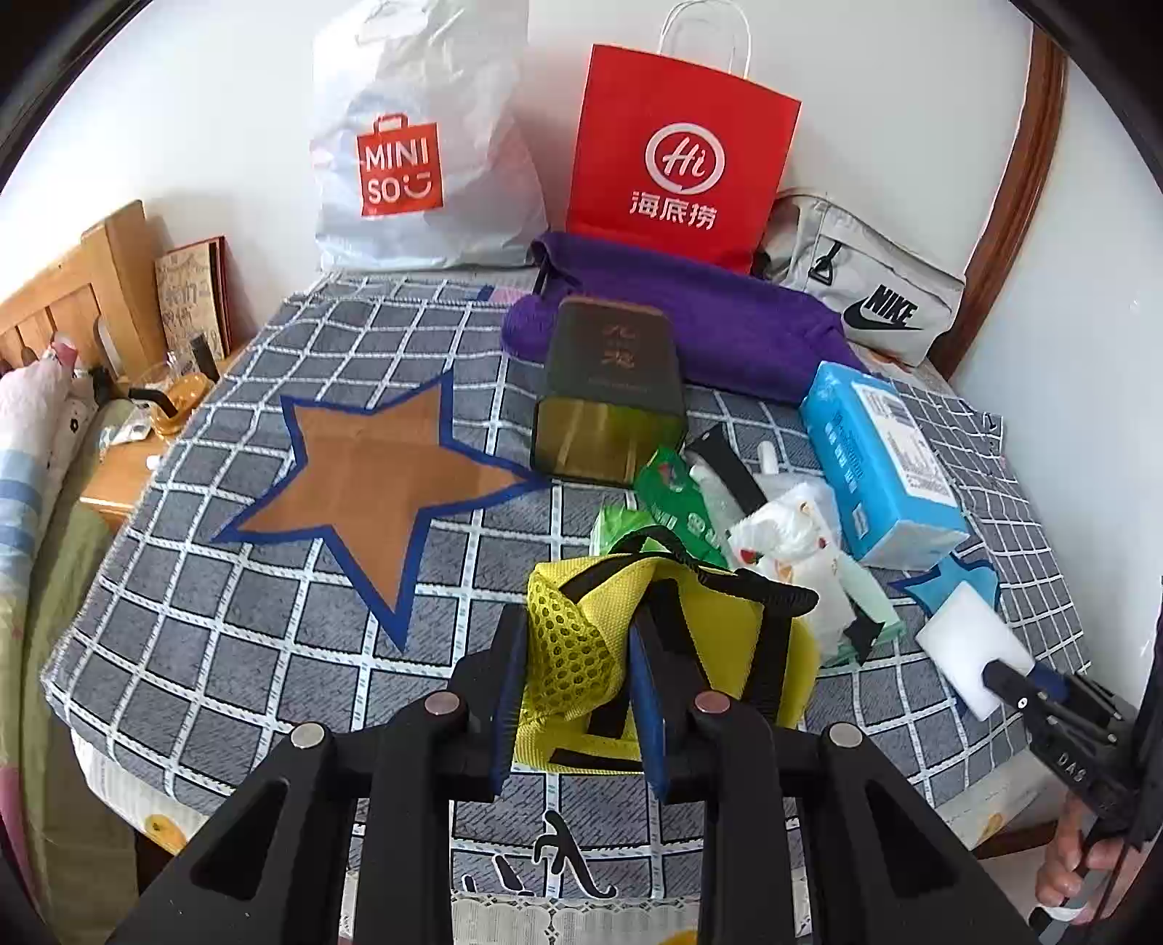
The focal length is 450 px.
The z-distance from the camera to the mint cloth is 0.224 m.
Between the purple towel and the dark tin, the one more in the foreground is the dark tin.
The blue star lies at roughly 0.253 m from the camera.
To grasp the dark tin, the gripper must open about 0.075 m.
